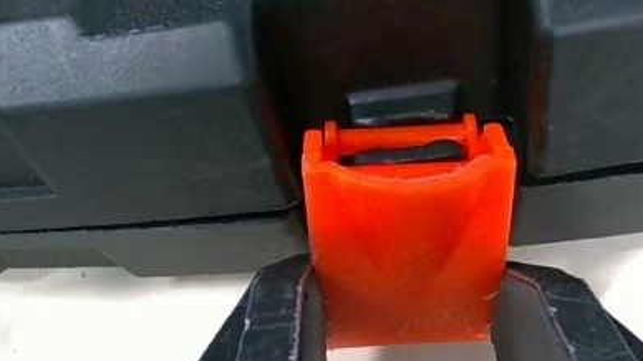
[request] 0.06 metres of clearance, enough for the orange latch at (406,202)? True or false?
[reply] true
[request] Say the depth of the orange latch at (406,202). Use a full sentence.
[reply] From the lens, the orange latch at (406,202) is about 8.4 centimetres away.
